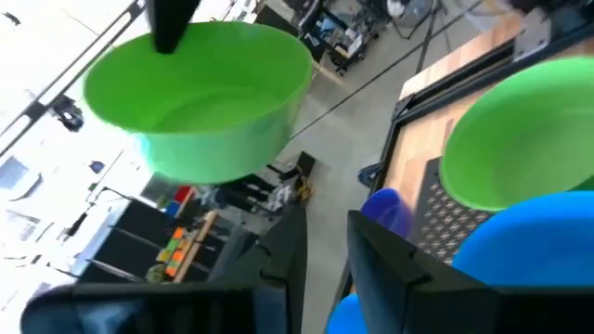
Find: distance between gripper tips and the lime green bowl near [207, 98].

Roughly 5.6 inches.

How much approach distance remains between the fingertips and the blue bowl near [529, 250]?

It's 2.0 inches.

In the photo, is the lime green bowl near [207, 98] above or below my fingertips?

The lime green bowl near [207, 98] appears above the fingertips in the photo.

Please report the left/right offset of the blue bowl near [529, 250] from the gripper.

It comes to 4.9 inches to the right.

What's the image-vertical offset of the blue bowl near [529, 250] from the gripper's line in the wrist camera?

Looks like 1.9 inches down.

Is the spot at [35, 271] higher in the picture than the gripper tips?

No.

